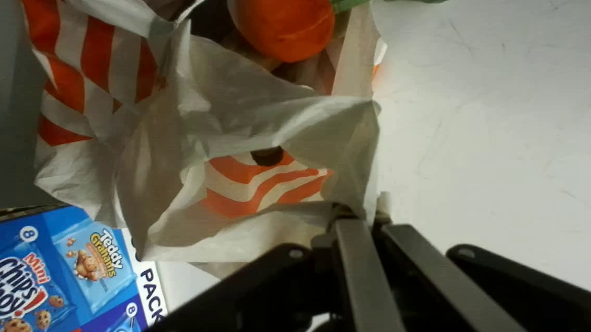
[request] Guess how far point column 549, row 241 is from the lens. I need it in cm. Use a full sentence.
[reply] The distance between the lens and point column 549, row 241 is 31.5 cm.
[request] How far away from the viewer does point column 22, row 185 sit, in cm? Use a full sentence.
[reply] The distance between the lens and point column 22, row 185 is 57.3 cm.
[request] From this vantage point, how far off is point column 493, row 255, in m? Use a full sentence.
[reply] The estimated depth of point column 493, row 255 from the camera is 0.122 m.
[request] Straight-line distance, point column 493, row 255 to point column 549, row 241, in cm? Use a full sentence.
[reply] The Euclidean distance from point column 493, row 255 to point column 549, row 241 measures 24.3 cm.
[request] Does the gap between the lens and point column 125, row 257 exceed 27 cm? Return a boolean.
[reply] true
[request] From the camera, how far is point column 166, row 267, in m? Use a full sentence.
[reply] The z-distance from the camera to point column 166, row 267 is 0.476 m.
